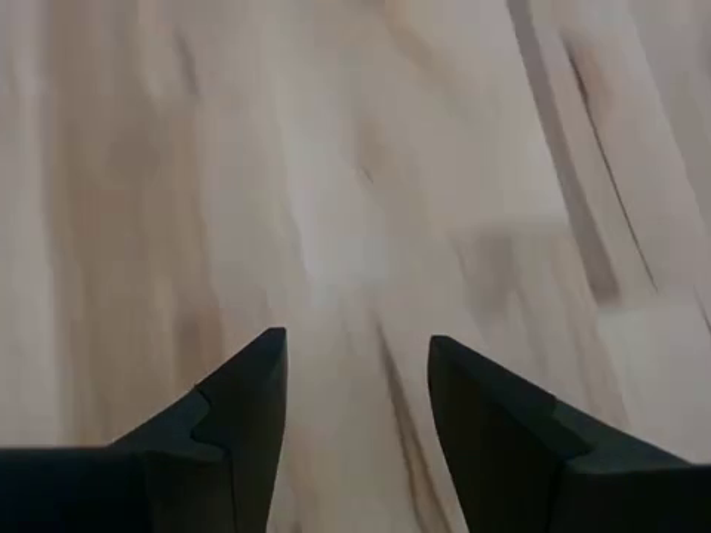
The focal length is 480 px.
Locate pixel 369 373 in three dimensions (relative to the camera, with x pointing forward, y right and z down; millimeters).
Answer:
(150, 4, 33)

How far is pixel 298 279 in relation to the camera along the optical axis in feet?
0.508

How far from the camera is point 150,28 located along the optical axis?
0.170m

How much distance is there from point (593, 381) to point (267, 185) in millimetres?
121

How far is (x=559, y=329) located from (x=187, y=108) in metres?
0.145

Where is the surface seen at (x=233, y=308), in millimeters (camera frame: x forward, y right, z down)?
(151, -39, 14)

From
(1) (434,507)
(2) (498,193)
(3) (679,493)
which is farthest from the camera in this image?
(2) (498,193)

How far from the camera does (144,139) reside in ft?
0.528

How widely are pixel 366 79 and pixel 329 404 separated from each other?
11.2cm

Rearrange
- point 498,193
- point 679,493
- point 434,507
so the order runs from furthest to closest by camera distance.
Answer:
point 498,193 → point 434,507 → point 679,493

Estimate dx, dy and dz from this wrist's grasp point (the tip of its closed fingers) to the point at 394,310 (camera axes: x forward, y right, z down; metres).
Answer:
(0.045, 0.011, -0.005)

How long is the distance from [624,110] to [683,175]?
0.030 m

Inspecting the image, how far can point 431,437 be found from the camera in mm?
147

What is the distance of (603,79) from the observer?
0.583ft

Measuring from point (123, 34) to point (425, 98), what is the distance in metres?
0.112

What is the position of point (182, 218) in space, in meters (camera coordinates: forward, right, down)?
(0.156, -0.058, -0.016)

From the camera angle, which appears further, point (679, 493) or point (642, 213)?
point (642, 213)

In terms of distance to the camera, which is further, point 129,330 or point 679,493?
point 129,330

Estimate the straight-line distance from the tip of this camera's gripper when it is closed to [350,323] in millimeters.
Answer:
44

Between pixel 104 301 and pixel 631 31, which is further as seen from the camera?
pixel 631 31

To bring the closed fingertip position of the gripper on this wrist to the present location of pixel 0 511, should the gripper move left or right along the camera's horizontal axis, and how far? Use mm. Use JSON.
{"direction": "left", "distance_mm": 28}

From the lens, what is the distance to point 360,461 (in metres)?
0.144

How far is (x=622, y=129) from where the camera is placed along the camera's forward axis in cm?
17.4

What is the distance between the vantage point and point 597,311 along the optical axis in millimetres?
159

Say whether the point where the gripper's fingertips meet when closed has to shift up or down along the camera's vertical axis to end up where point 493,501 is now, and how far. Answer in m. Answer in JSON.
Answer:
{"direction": "down", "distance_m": 0.018}

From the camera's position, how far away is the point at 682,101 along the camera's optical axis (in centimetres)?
17.8

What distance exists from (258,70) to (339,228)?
66mm
